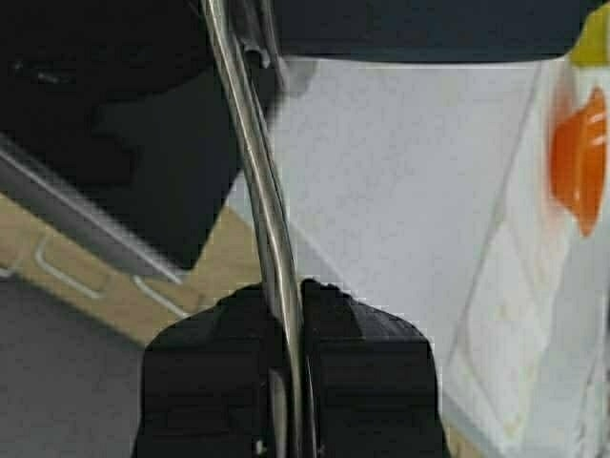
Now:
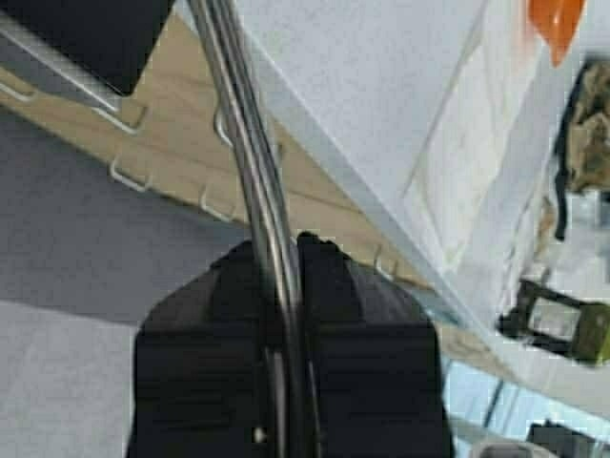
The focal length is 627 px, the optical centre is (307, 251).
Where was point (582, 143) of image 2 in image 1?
out of view
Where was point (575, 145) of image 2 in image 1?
out of view
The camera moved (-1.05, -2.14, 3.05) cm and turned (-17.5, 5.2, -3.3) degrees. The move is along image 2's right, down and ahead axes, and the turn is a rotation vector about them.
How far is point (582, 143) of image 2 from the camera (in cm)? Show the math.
Same point in image 1: out of view, so can't triangulate
Depth ≈ 129.6 cm
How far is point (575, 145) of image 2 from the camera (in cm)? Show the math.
Same point in image 1: out of view, so can't triangulate
Depth ≈ 129.4 cm
